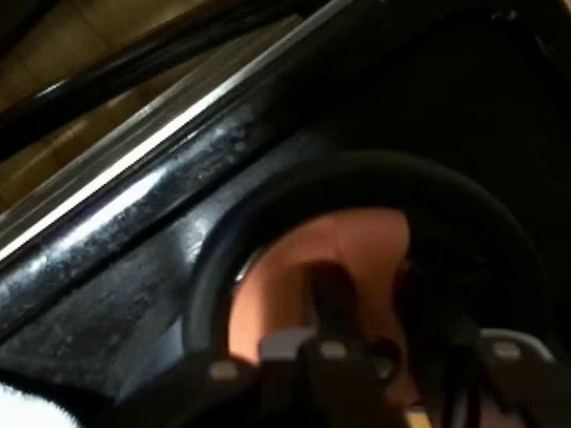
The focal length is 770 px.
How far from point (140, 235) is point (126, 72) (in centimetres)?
9.9

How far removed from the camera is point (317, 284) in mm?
160

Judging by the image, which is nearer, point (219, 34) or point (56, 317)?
point (56, 317)

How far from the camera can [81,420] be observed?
13.45 inches

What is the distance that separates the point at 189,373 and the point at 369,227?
0.06 meters

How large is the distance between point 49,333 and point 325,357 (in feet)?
0.81

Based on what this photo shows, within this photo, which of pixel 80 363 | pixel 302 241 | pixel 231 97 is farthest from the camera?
pixel 80 363

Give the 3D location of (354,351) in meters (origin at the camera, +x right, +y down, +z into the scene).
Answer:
(0.011, 0.023, 0.128)

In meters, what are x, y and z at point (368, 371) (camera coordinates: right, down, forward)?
(0.013, 0.025, 0.121)

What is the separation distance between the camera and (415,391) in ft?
0.51

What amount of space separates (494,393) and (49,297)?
0.838 feet

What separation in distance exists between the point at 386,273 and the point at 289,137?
0.16 m

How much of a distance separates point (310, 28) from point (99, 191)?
0.374 ft

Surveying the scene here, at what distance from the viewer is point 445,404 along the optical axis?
138 millimetres

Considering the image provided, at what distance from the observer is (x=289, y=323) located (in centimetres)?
16.6

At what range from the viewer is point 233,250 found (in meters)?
0.16

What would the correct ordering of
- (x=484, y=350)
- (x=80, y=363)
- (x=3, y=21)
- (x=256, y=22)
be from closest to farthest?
(x=484, y=350), (x=80, y=363), (x=256, y=22), (x=3, y=21)

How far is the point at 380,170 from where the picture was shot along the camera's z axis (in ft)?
0.53

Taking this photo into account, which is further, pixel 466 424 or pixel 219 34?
pixel 219 34

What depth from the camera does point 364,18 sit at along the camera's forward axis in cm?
30.8

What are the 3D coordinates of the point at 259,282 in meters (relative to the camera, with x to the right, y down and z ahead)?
(-0.006, 0.015, 0.165)

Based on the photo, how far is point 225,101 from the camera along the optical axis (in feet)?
1.05

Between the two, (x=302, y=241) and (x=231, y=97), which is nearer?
(x=302, y=241)
